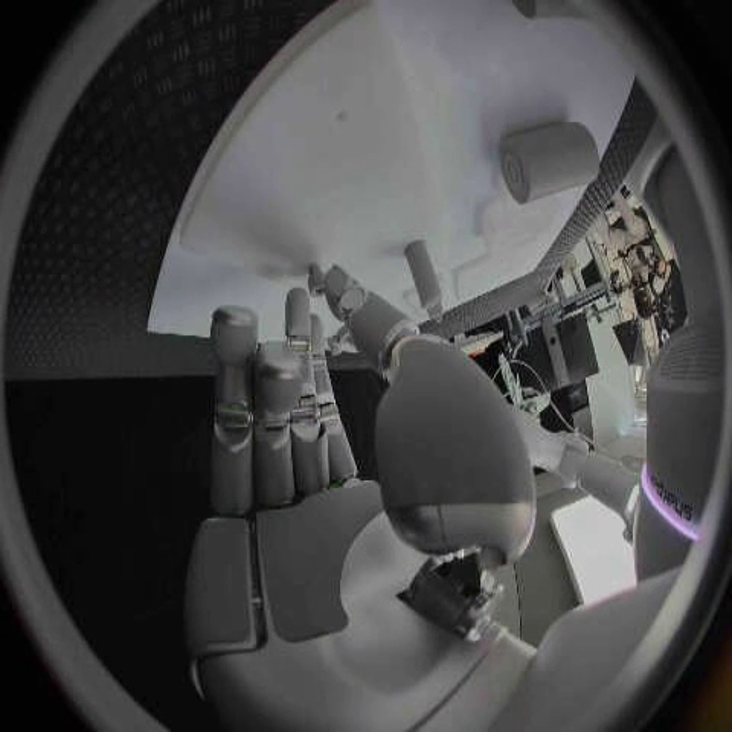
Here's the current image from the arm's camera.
Query: What's the z-distance of pixel (525, 235) from the camera?
Result: roughly 17.2 cm
Query: Estimate how far from the lens pixel (456, 160) is.
Result: roughly 8.8 cm
Query: At what distance from the camera does pixel (403, 244) appear?
Result: roughly 13.2 cm
Query: What distance is pixel (275, 285) from the camera at?
Result: roughly 14.6 cm
Query: What is the distance between the camera and pixel (342, 337)?
Result: roughly 27.3 cm
